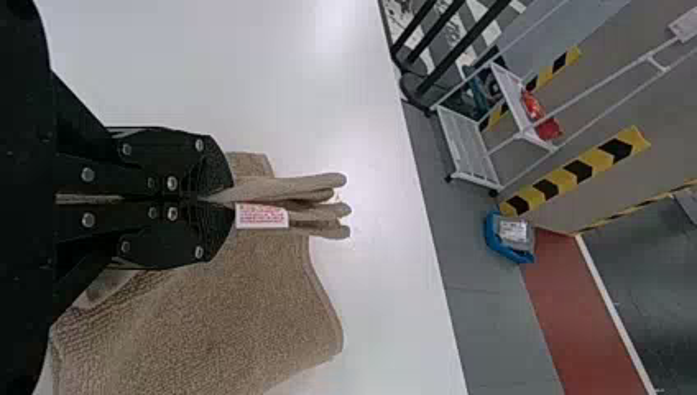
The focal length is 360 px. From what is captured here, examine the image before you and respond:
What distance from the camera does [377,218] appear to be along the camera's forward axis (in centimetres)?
42.9

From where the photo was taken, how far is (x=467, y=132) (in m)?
2.35

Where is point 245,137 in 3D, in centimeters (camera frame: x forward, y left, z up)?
(38.6, 11.7, 6.3)

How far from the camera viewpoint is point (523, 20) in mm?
2372

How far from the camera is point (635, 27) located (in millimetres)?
1755

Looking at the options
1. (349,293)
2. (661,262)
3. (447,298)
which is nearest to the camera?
(349,293)

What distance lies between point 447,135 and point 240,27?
1.85 metres

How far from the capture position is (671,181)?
2001mm

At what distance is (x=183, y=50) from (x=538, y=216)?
228.2 centimetres

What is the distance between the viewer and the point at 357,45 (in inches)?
24.61

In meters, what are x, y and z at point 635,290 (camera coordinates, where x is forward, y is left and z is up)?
(2.727, -2.172, -0.729)

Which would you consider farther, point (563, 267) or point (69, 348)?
point (563, 267)

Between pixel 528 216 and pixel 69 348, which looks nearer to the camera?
pixel 69 348

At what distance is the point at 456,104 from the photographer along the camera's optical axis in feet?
8.39

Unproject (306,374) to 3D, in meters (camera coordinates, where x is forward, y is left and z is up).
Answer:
(0.293, 0.039, -0.147)

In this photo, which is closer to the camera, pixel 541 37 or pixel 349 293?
pixel 349 293

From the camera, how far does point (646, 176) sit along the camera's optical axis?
192.3cm

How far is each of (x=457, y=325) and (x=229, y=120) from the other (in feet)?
4.67

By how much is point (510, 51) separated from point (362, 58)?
6.931 feet

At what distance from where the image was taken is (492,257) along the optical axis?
6.274 feet

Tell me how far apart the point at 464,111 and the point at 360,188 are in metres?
2.35

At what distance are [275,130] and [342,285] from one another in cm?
19.3

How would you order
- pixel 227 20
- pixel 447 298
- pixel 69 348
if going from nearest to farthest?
pixel 69 348
pixel 227 20
pixel 447 298
